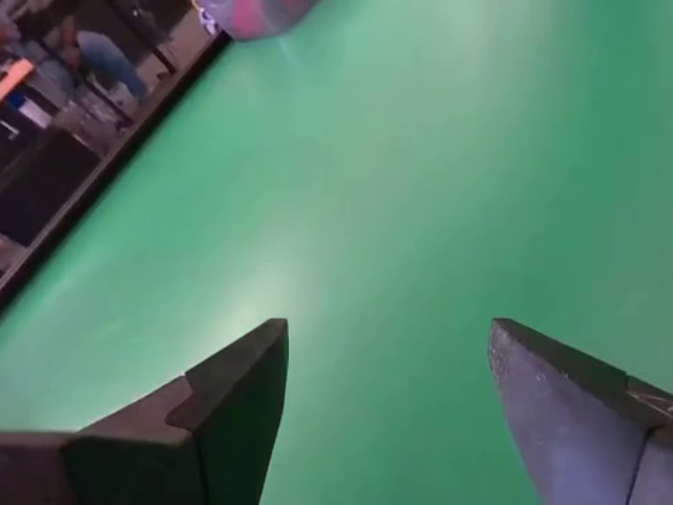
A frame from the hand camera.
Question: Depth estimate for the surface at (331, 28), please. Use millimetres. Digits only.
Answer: 427

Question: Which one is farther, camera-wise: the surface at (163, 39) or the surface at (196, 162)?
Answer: surface at (163, 39)

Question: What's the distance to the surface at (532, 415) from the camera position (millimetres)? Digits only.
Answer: 84

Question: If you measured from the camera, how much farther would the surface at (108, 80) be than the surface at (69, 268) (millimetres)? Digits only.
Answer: 2801

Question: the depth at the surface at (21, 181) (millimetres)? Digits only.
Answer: 2350

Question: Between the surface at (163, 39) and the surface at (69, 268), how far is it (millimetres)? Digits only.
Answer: 3734

